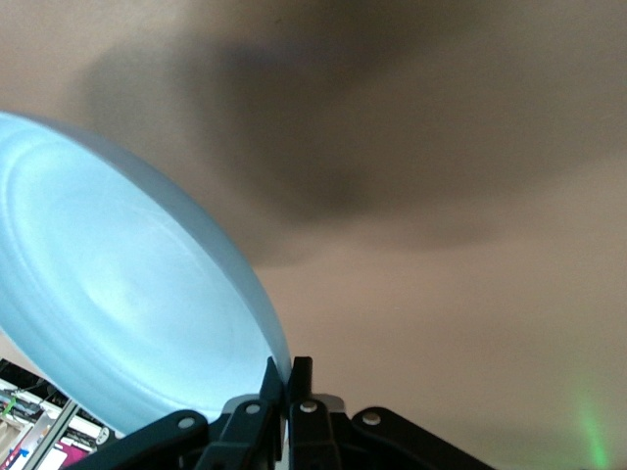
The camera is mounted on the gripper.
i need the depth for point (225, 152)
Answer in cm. 27.0 cm.
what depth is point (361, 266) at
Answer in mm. 316 mm.
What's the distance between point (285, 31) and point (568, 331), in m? 0.303 m.
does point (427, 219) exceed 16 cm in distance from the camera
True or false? True.
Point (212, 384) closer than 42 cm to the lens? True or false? True.
